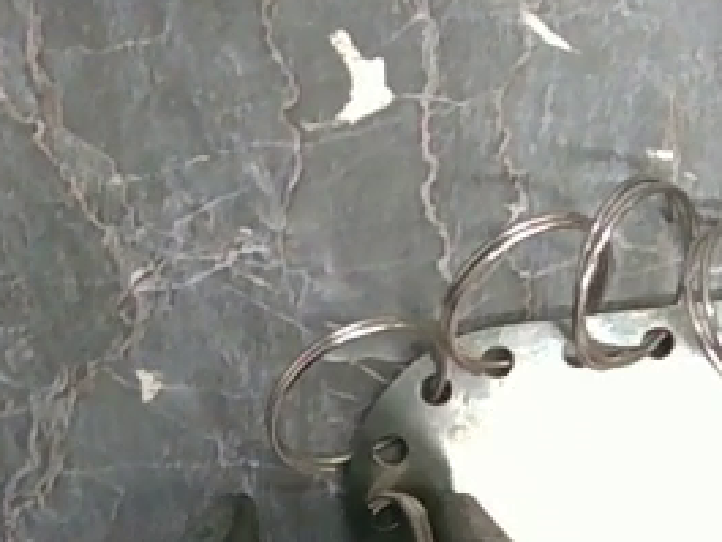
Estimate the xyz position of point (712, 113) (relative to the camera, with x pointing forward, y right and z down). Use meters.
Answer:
(0.146, 0.043, -0.019)

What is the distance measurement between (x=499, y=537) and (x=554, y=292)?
0.117 ft

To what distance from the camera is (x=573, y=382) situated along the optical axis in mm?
150

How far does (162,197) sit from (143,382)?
0.024 m

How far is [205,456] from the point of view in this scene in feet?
0.495

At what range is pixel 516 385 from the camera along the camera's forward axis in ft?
0.491

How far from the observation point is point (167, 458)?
151mm

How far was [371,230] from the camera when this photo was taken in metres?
0.147

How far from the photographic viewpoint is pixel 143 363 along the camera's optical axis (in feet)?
0.489

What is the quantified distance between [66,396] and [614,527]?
0.239 ft

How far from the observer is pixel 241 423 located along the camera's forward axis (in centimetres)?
15.0

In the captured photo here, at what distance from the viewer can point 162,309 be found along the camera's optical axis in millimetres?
148

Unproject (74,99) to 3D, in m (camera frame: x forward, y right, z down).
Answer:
(0.145, -0.035, -0.020)

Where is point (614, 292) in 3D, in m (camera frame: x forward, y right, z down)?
(0.149, 0.032, 0.003)

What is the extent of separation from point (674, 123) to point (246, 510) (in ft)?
0.235

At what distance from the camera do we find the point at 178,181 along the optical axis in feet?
0.479
